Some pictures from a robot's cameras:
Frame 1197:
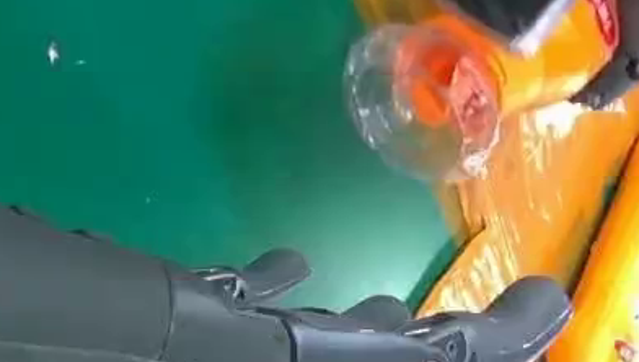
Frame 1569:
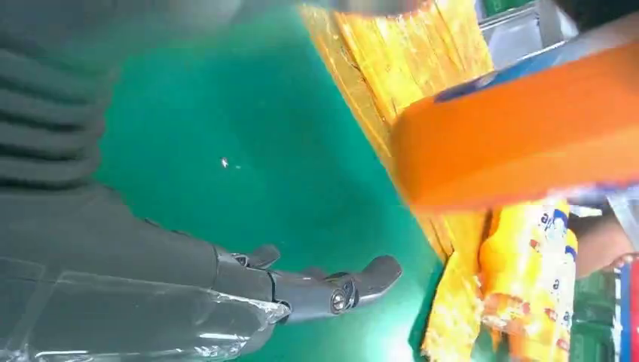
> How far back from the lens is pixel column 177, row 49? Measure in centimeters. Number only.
16.7
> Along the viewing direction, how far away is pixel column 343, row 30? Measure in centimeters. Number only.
26.8
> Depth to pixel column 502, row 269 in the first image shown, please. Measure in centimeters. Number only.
50.9
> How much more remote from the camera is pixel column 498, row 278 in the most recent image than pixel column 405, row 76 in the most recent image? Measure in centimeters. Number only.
10.5
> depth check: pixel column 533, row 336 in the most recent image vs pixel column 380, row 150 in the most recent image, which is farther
pixel column 533, row 336 in the most recent image
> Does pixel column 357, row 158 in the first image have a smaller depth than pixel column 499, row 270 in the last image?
Yes
